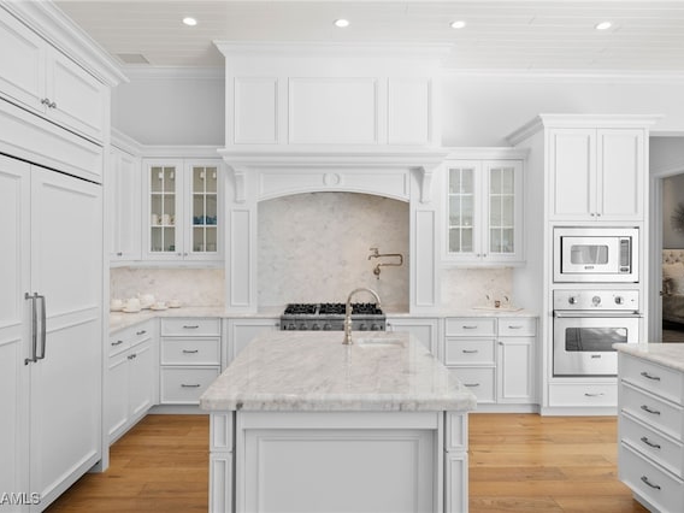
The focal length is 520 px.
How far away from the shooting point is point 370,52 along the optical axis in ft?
14.5

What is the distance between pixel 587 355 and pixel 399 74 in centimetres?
293

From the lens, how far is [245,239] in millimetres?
4570

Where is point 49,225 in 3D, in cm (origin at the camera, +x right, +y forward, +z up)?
(-150, 264, 16)

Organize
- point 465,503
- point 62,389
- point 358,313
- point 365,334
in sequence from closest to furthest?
point 465,503, point 62,389, point 365,334, point 358,313

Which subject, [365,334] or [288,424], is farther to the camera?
[365,334]

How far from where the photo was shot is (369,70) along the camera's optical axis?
4.46 meters

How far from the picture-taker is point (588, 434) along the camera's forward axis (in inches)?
160

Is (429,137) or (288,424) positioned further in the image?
(429,137)

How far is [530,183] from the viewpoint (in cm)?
476

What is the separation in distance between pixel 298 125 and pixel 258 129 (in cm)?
34

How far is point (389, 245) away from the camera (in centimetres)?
512

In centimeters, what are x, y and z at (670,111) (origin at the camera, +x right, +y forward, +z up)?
(325, 511, 144)

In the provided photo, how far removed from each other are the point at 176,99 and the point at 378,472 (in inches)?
168

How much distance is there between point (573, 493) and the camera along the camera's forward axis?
3041mm

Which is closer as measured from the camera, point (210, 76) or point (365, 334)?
point (365, 334)

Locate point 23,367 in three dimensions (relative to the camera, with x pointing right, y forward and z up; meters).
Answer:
(-1.49, 2.41, -0.52)

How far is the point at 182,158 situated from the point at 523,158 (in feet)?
10.4

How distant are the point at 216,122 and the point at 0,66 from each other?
285cm

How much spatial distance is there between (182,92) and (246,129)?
43.1 inches

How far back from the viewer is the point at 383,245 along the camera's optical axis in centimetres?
511

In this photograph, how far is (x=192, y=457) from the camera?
356 cm

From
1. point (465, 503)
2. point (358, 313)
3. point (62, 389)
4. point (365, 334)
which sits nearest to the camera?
point (465, 503)
